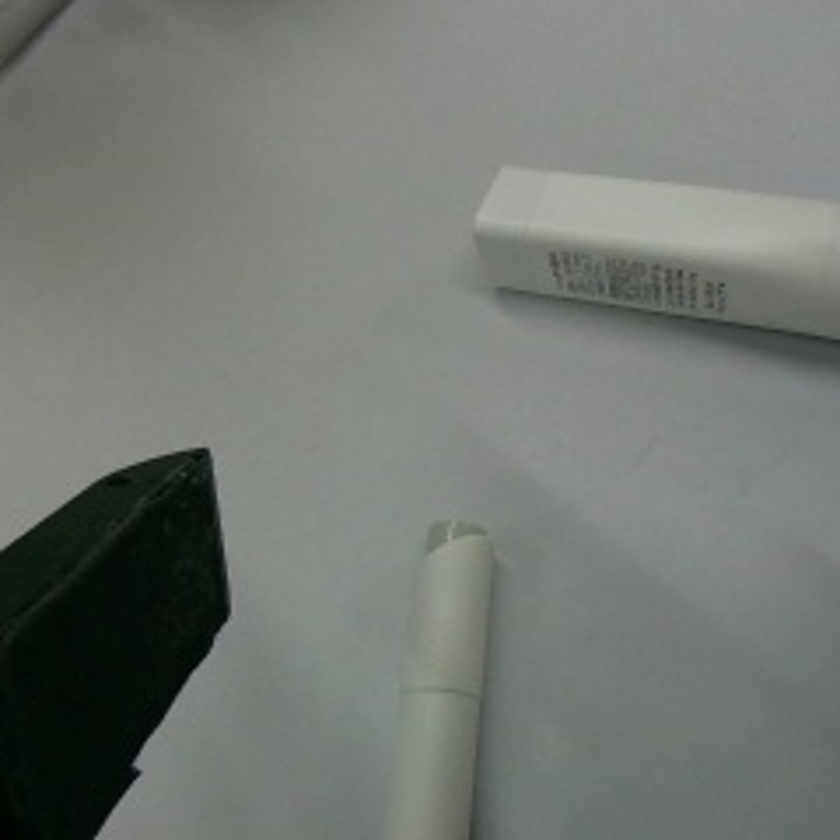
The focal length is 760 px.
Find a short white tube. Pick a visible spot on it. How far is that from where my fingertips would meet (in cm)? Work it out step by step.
Where the fingertips would meet: pixel (580, 463), depth ≈ 11.2 cm
Short white tube: pixel (827, 271), depth ≈ 12.9 cm
Ahead = object depth - fingertip depth = 12.9 - 11.2 = 1.7 cm
Right of the fingertips ≈ 4.4 cm
Down from the fingertips ≈ -3.2 cm
Straight-line distance = √(ahead² + right² + down²) = √(1.7² + 4.4² + (-3.2)²) = 5.7 cm
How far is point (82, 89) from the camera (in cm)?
24.3
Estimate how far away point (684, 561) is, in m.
0.13
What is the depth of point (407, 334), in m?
0.17
